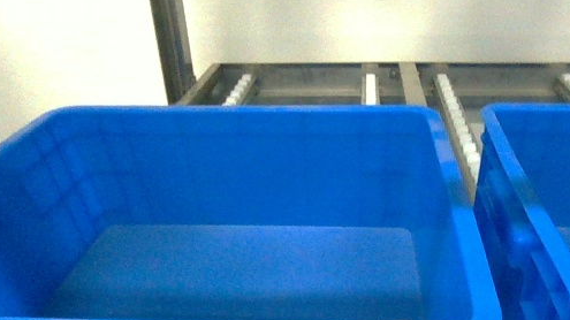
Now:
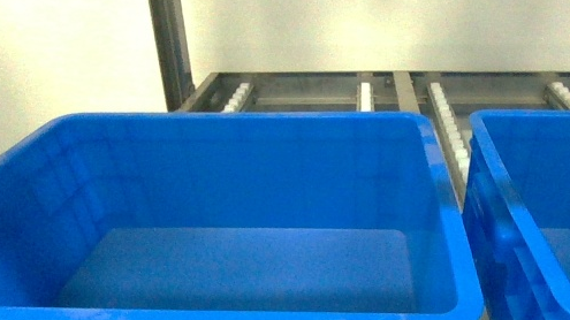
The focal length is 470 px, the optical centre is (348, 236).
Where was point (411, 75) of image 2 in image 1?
[417, 66]
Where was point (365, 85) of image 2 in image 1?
[370, 77]
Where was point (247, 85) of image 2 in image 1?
[249, 77]
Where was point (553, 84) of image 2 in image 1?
[563, 76]
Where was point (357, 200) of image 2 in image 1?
[362, 198]
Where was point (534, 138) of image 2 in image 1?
[549, 134]
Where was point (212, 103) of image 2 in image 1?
[213, 94]
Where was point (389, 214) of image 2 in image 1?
[396, 212]
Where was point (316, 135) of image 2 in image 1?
[320, 129]
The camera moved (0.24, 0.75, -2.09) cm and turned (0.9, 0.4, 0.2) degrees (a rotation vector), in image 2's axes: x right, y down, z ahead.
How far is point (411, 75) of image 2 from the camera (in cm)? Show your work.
In image 1: (417, 66)
Lens distortion: small
Without the rotation = (417, 66) rotated by (-0.9, -0.4, -0.2) degrees = (413, 74)
Parallax in x = 413 − 411 = 2 px, too small to triangulate
Depth by eye ≈ 109.9 cm
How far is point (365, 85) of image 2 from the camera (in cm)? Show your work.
In image 1: (370, 77)
Lens distortion: small
Without the rotation = (370, 77) rotated by (-0.9, -0.4, -0.2) degrees = (366, 85)
Parallax in x = 366 − 365 = 1 px, too small to triangulate
Depth by eye ≈ 107.2 cm
